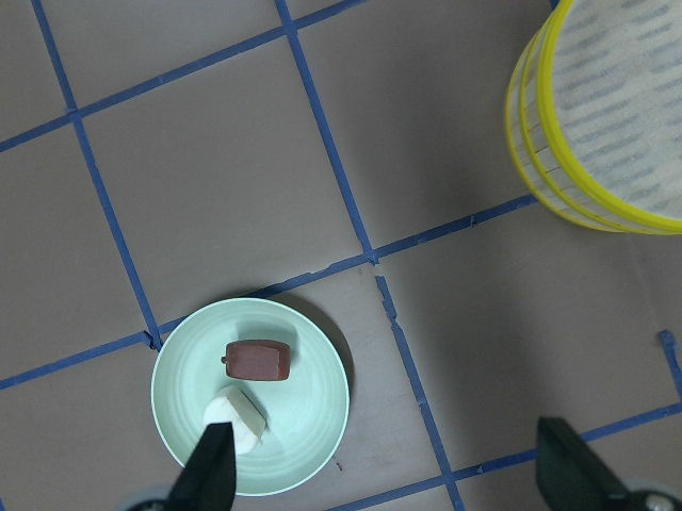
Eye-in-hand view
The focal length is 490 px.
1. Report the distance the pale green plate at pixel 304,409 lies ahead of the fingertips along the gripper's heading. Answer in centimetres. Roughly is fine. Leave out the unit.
33
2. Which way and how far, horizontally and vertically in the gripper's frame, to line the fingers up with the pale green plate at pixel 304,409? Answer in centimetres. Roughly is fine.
left: 6 and down: 13
